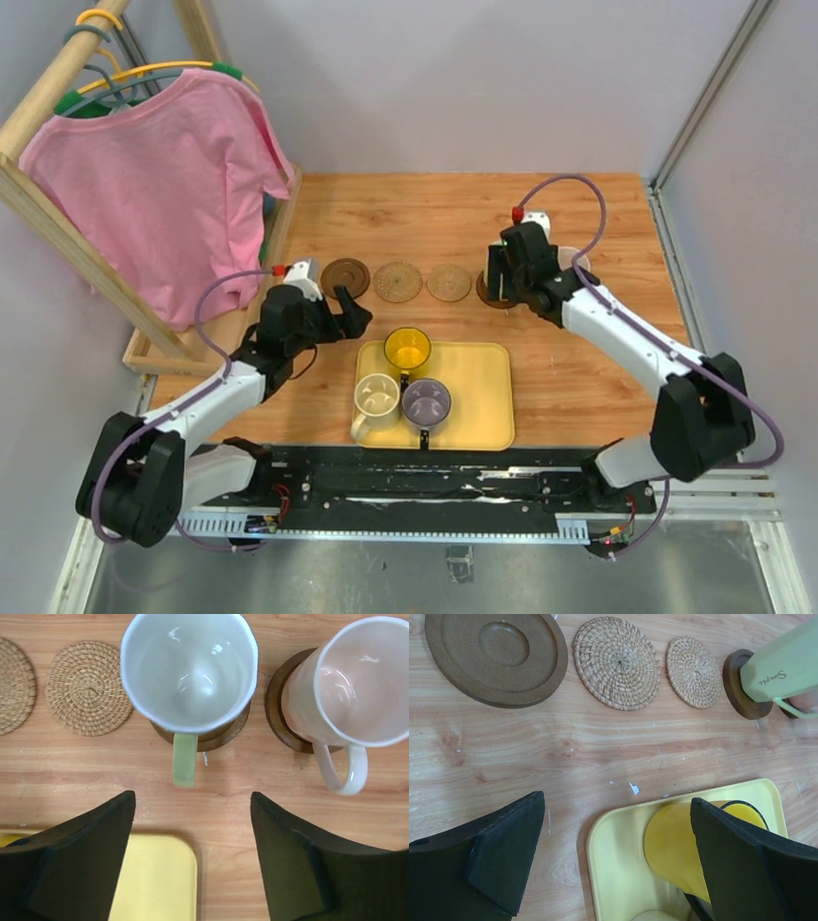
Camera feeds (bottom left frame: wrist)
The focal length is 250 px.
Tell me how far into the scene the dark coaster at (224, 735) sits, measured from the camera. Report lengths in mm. About 260 millimetres.
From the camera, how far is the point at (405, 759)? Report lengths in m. Estimated at 0.271 metres.
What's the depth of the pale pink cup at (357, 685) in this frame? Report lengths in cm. That's 24.3 centimetres.
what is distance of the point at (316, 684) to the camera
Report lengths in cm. 17.0 centimetres from the camera.
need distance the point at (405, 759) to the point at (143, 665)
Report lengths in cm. approx 28.9 centimetres
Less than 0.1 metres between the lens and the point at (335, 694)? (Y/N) N
